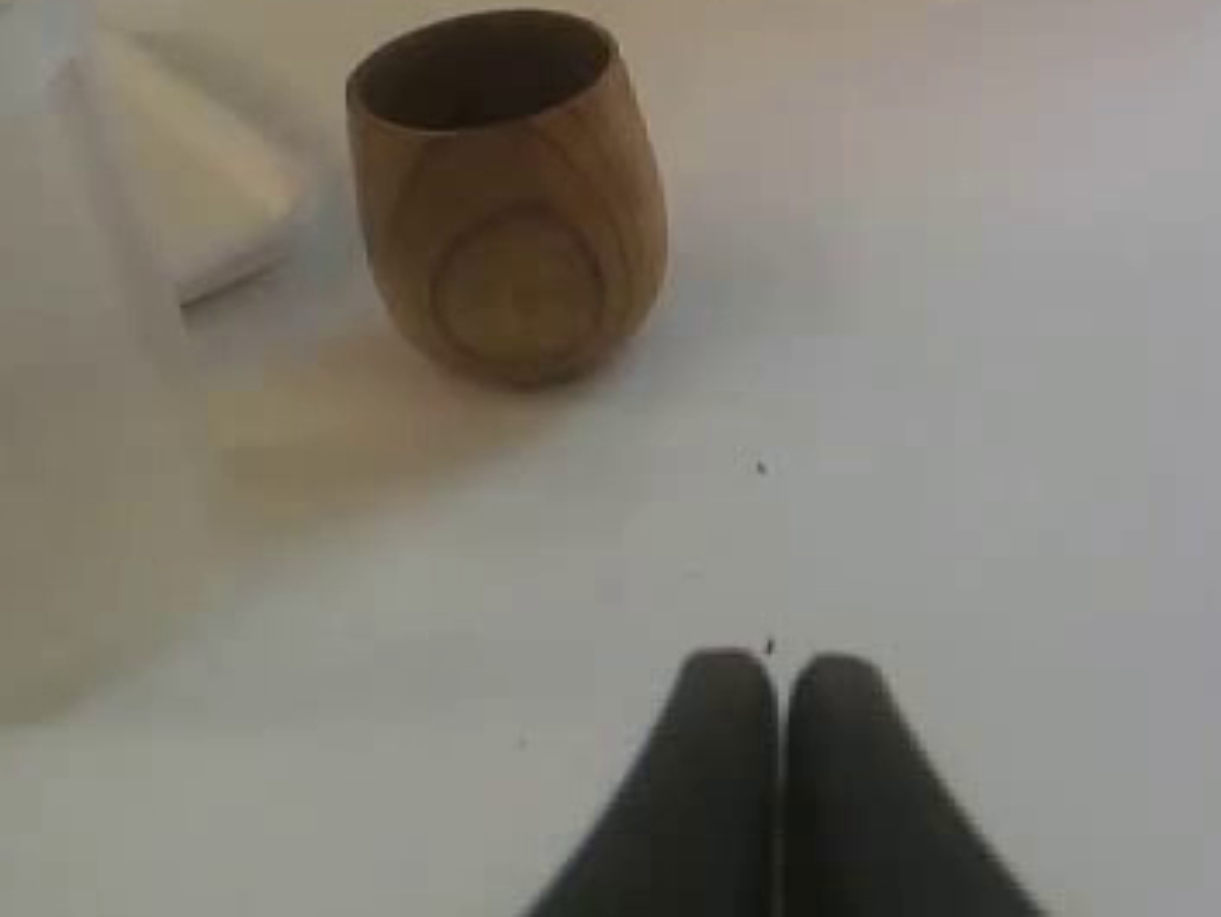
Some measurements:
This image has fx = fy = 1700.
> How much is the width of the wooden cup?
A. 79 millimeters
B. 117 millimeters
A
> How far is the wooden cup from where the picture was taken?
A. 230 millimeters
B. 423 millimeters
B
